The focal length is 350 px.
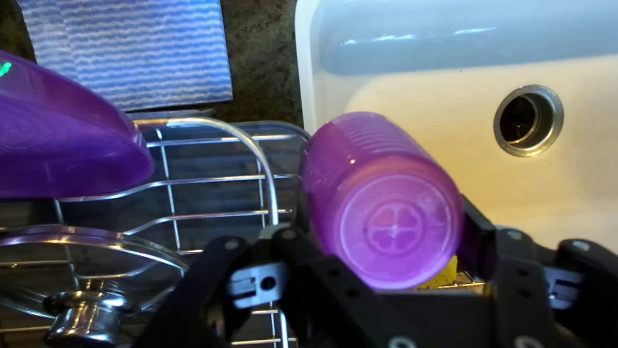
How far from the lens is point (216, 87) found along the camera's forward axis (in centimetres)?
30.9

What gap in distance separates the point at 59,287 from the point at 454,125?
1.763 feet

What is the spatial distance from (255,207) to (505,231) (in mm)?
210

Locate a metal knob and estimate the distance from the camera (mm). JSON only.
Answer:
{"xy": [87, 314], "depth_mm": 232}

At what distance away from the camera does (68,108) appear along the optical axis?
0.440 ft

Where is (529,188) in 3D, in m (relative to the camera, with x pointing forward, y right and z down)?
(0.592, 0.366, 0.023)

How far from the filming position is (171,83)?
30.7cm

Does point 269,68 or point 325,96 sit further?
point 325,96

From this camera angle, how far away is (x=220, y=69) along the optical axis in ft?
1.00

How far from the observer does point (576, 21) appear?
1.715 feet

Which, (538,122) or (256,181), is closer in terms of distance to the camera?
(256,181)

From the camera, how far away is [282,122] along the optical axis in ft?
0.96

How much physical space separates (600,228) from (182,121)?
2.339 ft

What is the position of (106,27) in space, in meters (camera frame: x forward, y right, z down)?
(0.293, -0.169, -0.122)

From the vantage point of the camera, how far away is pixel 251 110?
32.0 centimetres

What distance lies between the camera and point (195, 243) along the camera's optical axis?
30.1 centimetres

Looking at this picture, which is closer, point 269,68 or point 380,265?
point 380,265

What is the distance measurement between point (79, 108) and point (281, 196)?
0.19 m
